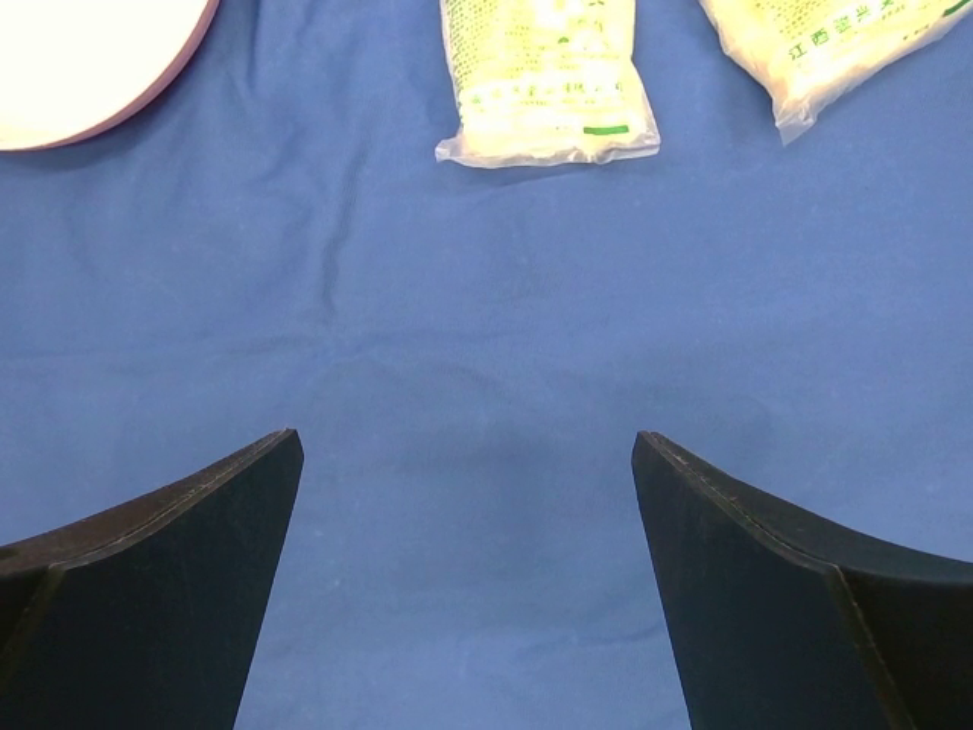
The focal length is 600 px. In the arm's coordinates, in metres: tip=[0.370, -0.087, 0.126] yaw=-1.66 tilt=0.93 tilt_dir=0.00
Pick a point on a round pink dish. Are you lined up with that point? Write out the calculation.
Round pink dish: at (76, 61)
Going straight down, the gripper lands at: (506, 428)
Gap right in the picture ≈ -0.197 m
Gap up in the picture ≈ 0.168 m
Picture right, in the arm's axes = (cos(yaw), sin(yaw)) = (cos(-1.66), sin(-1.66)) = (-0.089, -0.996)
Picture up, in the arm's axes = (-sin(yaw), cos(yaw)) = (0.996, -0.089)
Move = gap right × picture right + gap up × picture up = -0.197 × (-0.089, -0.996) + 0.168 × (0.996, -0.089) = (0.185, 0.181) m
Target = tip + move = (0.370, -0.087) + (0.185, 0.181) = (0.555, 0.094) m
Length of the move = √(0.185² + 0.181²) = 0.259 m
Lined up (within 0.02 m)? 0.259 ≥ 0.02, so no
